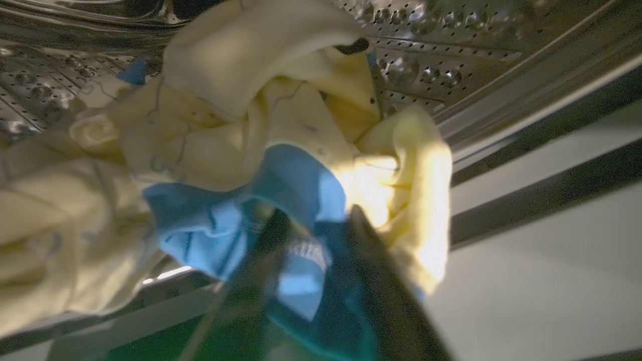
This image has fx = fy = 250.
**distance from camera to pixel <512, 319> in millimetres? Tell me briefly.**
Maybe 419 mm.

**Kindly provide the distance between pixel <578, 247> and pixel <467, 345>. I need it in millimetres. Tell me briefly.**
Just about 329 mm.

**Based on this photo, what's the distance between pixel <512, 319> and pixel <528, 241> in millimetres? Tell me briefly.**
They're about 155 mm apart.

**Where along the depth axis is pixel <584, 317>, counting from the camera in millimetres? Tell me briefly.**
It's 430 mm away.

